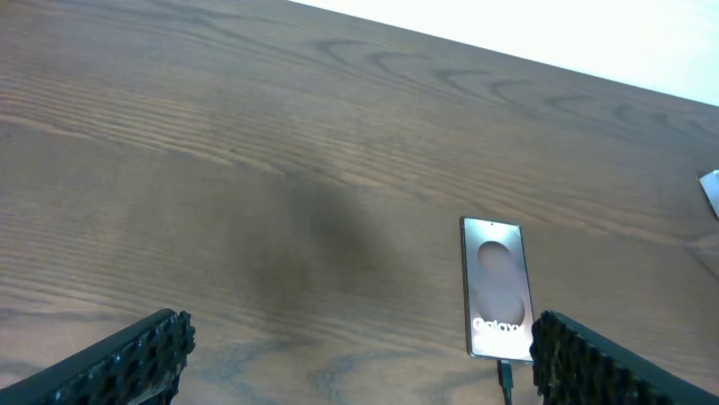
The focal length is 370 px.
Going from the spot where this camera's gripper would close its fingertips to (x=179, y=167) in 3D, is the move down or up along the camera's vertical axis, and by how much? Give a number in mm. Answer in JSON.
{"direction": "up", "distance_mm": 74}

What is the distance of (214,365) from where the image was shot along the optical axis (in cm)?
32.1

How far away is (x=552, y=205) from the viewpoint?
49.6 centimetres

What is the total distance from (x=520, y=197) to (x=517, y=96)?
20.5 centimetres

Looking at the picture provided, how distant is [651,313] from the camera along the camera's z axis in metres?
0.442

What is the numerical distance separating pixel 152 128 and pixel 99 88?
0.090 meters

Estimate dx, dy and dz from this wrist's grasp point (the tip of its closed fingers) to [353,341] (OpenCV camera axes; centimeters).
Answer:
(-0.8, 10.1, 26.0)

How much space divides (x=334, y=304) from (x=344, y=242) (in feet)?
0.228

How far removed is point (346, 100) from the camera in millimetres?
515

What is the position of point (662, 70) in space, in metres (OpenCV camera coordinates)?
(0.551, -0.243, 0.664)

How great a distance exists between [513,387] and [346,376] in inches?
6.74

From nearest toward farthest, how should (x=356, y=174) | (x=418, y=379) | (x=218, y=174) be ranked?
(x=418, y=379) < (x=218, y=174) < (x=356, y=174)

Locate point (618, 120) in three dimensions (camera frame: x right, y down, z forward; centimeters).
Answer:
(44.1, -14.1, 62.4)

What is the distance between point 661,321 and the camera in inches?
17.28

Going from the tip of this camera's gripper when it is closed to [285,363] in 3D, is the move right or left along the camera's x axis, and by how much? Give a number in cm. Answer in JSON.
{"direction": "left", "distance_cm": 6.9}

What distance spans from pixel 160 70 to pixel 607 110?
0.710 meters

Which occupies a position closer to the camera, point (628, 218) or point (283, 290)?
point (283, 290)

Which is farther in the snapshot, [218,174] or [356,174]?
[356,174]

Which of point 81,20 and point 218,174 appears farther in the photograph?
point 81,20

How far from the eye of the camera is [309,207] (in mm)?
419

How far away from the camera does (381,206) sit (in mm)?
439

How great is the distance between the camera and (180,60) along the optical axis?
491 mm

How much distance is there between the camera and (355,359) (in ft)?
1.140

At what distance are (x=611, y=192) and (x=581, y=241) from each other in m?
0.116

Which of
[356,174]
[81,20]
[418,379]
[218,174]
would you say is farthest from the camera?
[81,20]

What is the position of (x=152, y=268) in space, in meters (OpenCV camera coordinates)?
(-0.203, 0.063, 0.351)

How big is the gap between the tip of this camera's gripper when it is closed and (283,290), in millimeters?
287
